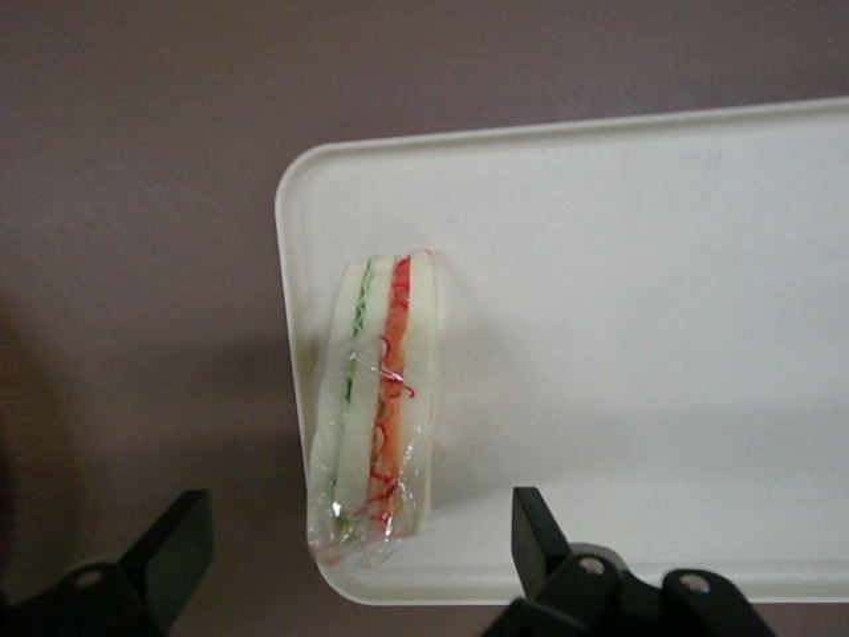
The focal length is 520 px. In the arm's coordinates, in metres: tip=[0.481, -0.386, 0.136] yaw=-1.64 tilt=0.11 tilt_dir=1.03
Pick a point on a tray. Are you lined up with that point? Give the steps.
Tray: at (644, 271)
Going straight down, the gripper lands at: (414, 426)
Gap right in the image ≈ 0.118 m
Gap up in the image ≈ 0.066 m
Image right, in the arm's axes = (cos(yaw), sin(yaw)) = (cos(-1.64), sin(-1.64)) = (-0.069, -0.998)
Image up, in the arm's axes = (-sin(yaw), cos(yaw)) = (0.998, -0.069)
Move = gap right × image right + gap up × image up = 0.118 × (-0.069, -0.998) + 0.066 × (0.998, -0.069) = (0.058, -0.122) m
New position = tip + move = (0.481, -0.386) + (0.058, -0.122) = (0.539, -0.508) m
Length of the move = √(0.058² + (-0.122)²) = 0.135 m
Lined up (within 0.02 m)? 0.135 ≥ 0.02, so no
